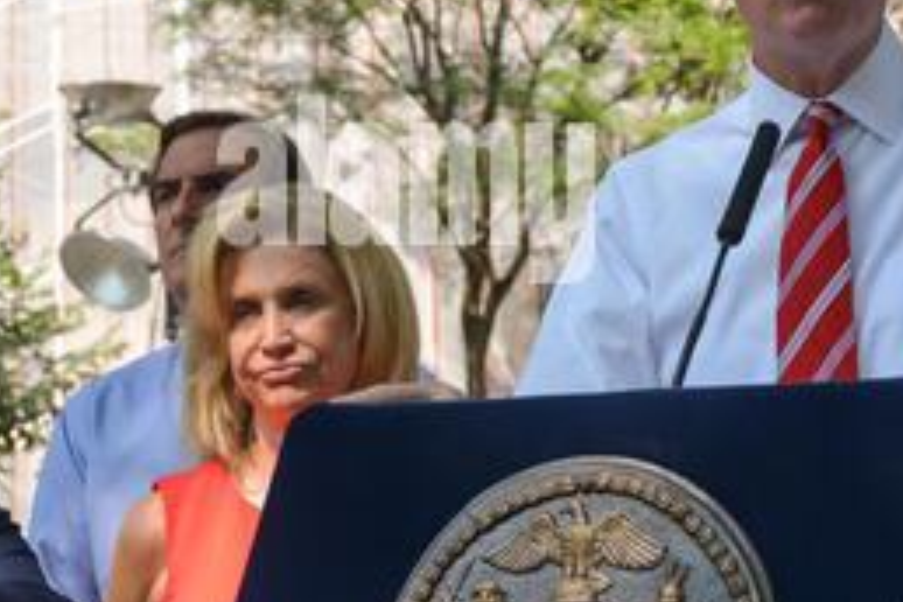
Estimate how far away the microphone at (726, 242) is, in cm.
194.6
